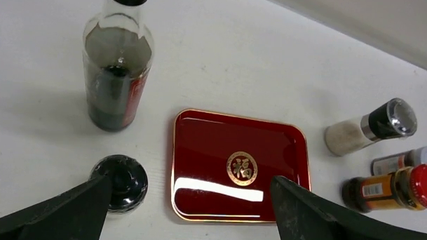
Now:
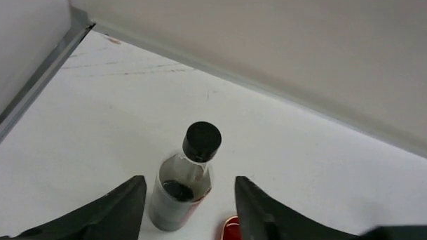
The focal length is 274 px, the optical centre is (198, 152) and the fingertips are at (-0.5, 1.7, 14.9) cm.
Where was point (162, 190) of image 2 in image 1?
[91, 64]
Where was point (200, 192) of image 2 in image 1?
[139, 61]
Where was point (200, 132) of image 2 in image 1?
out of view
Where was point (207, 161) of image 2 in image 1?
[140, 4]
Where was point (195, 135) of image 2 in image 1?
out of view
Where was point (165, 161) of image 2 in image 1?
[88, 35]
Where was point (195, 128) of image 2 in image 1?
out of view
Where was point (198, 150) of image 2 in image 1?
out of view
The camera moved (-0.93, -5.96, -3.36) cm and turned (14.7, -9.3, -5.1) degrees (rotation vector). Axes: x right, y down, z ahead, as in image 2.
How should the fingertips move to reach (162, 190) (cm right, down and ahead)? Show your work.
Match in image 1: (91, 64)
Lens distortion: small
With the camera's turn undone = (91, 64) rotated by (-14.7, 9.3, 5.1) degrees = (148, 133)
Parallax in y = 133 - 190 = -57 px
Pixels from centre = 133 - 152 = -19 px
Depth = (focal length * move down - pixels from centre * move ahead) / parallax = (274 * (-5.96) - (-19) * (-3.36)) / (-57) = (-1633.04 - 63.84) / (-57) = -1696.88 / (-57) = 29.8 cm
Right of the camera = (x - centre x) * depth / focal length = (162 - 198) * 29.8 / 274 = -3.9 cm
Down from the camera = (y - centre y) * depth / focal length = (190 - 152) * 29.8 / 274 = 4.1 cm
From the fingertips = (right, down, depth) - fingertips = (-3.9, 4.1, 29.8) - (-0.5, 1.7, 14.9) = (-3.4, 2.4, 14.9) cm
Between the fingers? no
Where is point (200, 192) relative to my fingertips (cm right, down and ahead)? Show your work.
Match in image 1: (139, 61)
Lens distortion: small
With the camera's turn undone = (139, 61) rotated by (-14.7, 9.3, 5.1) degrees = (191, 133)
Parallax in y = 133 - 192 = -59 px
Pixels from centre = 133 - 152 = -19 px
Depth = (focal length * move down - pixels from centre * move ahead) / parallax = (274 * (-5.96) - (-19) * (-3.36)) / (-59) = (-1633.04 - 63.84) / (-59) = -1696.88 / (-59) = 28.8 cm
Right of the camera = (x - centre x) * depth / focal length = (200 - 198) * 28.8 / 274 = 0.2 cm
Down from the camera = (y - centre y) * depth / focal length = (192 - 152) * 28.8 / 274 = 4.2 cm
From the fingertips = (right, down, depth) - fingertips = (0.2, 4.2, 28.8) - (-0.5, 1.7, 14.9) = (0.7, 2.5, 13.9) cm
Between the fingers? no
